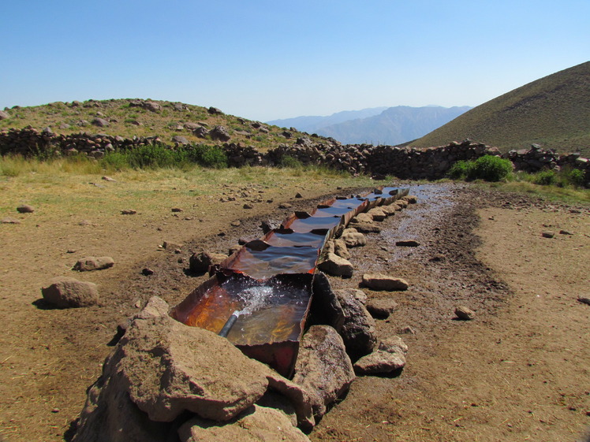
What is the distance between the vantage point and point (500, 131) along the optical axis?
26281 mm

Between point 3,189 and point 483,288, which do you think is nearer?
point 483,288

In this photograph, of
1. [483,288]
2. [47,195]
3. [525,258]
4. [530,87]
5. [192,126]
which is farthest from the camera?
[530,87]

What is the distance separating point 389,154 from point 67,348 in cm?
1593

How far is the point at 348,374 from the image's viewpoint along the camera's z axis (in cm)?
264

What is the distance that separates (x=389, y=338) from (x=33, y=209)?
22.9 ft

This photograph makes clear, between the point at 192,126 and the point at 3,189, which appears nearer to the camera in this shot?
the point at 3,189

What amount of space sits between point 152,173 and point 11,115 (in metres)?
13.9

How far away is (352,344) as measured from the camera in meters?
3.09

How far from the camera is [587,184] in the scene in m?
12.6

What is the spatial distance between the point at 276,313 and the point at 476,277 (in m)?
2.65

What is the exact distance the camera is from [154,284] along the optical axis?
14.3 ft

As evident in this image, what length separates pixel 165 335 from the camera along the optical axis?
2.06 meters

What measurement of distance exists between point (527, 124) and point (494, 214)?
21340mm

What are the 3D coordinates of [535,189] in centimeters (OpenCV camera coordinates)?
(707, -93, 1141)

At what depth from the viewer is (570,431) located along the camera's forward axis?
2.33m

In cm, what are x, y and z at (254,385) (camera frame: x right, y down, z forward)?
(-20, 80, 189)

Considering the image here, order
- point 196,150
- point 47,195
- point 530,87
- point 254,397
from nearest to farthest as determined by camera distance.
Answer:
1. point 254,397
2. point 47,195
3. point 196,150
4. point 530,87

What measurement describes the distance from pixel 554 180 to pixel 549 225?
20.3 ft

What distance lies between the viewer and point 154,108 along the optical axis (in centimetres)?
2417

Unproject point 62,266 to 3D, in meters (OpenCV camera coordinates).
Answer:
(-2.87, 0.57, 4.80)

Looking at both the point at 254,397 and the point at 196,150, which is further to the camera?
the point at 196,150

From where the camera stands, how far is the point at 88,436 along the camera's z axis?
6.04 ft
